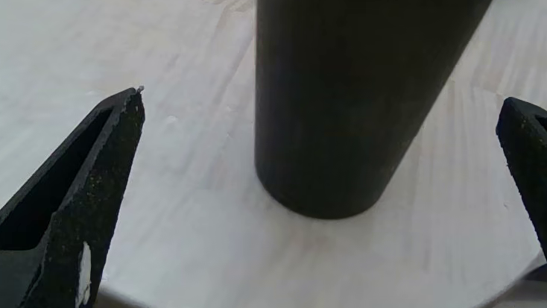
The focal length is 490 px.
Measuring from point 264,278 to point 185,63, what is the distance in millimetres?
153

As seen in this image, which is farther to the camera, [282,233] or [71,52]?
[71,52]

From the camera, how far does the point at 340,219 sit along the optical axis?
22.7 cm

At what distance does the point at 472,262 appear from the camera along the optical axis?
0.707 ft

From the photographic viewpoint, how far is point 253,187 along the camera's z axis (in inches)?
9.32

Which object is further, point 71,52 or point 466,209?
point 71,52

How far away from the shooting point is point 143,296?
7.65 inches

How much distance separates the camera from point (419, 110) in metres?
0.17

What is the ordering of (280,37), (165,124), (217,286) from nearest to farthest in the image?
(280,37) → (217,286) → (165,124)

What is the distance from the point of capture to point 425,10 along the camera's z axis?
5.15 inches

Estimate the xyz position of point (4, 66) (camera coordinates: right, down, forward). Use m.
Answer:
(-0.157, -0.051, 0.284)

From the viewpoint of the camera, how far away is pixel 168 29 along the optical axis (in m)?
0.33

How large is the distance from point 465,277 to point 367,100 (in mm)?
99

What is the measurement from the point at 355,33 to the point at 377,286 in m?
0.11

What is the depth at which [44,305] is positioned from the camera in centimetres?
7.6

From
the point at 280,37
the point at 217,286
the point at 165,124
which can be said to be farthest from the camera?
the point at 165,124

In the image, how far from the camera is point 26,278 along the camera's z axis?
0.242 feet

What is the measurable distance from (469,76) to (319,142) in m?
0.18

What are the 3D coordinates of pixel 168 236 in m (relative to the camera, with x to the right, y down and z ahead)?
(-0.044, 0.035, 0.213)

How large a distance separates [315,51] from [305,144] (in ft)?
0.15

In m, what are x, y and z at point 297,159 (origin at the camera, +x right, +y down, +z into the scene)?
(0.010, 0.002, 0.198)

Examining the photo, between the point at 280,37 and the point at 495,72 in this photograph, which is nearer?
the point at 280,37

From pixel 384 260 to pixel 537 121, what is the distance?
116 mm
